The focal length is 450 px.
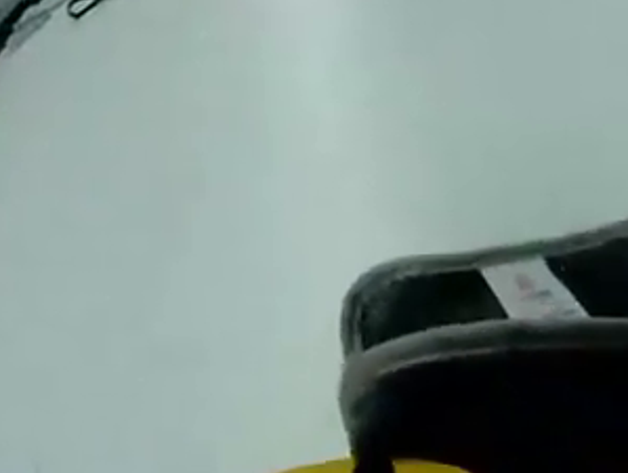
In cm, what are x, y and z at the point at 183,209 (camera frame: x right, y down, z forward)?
(-7.9, -1.7, 26.3)

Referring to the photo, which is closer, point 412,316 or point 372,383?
point 372,383

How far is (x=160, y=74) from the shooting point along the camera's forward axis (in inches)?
14.71

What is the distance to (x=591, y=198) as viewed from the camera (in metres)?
0.178

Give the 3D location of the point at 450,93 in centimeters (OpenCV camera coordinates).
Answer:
(7.7, -8.4, 24.1)

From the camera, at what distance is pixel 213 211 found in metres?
0.254

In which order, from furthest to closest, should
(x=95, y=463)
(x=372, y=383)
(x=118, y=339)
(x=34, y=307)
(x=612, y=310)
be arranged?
(x=34, y=307) > (x=118, y=339) > (x=95, y=463) > (x=612, y=310) > (x=372, y=383)

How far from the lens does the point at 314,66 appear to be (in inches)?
11.66

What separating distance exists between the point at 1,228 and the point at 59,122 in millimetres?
128

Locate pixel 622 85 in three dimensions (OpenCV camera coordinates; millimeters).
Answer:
(177, -93, 205)

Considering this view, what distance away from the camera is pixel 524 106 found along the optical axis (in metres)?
0.220

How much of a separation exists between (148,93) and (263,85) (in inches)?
4.98

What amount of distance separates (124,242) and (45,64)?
51.6cm

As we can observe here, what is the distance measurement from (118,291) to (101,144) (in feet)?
0.532

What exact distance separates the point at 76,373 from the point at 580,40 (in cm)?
37.6

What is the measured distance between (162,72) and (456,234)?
12.23 inches

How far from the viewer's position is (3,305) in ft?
0.960

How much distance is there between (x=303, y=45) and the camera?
1.041 feet

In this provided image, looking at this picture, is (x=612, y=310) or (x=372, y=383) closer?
(x=372, y=383)

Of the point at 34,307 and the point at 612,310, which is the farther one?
the point at 34,307

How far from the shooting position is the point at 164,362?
21.2 cm

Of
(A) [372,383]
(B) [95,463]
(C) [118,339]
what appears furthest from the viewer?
(C) [118,339]

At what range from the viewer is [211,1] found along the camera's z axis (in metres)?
0.435
